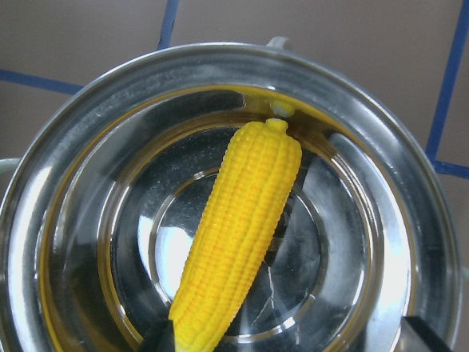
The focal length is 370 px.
Q1. Need the vertical delta between the gripper's pointing axis and the corn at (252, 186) in end-effector coordinates. Answer in cm.
A1. 5.6 up

Q2. Does the corn lie left or right of the jaws?
A2. left

Q3. Tell me whether the jaws would still fall short of the corn once pushed 10 cm along their axis.
A3. no

